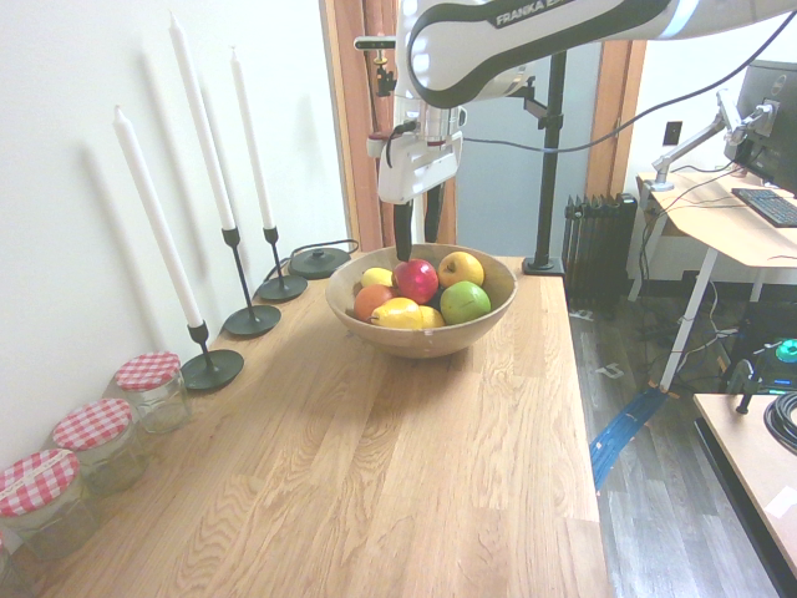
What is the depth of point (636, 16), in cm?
42.1
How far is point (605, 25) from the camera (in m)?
0.431
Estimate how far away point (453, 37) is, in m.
0.484
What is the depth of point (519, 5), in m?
0.452
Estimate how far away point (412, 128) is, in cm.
64.0
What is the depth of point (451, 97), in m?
0.517
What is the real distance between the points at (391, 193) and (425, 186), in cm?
7.7
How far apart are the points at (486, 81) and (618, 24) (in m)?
0.128
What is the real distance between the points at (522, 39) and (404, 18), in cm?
19.8
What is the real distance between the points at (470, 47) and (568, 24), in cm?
9.2
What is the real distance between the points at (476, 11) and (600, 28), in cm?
11.7
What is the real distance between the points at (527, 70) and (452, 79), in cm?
13.4
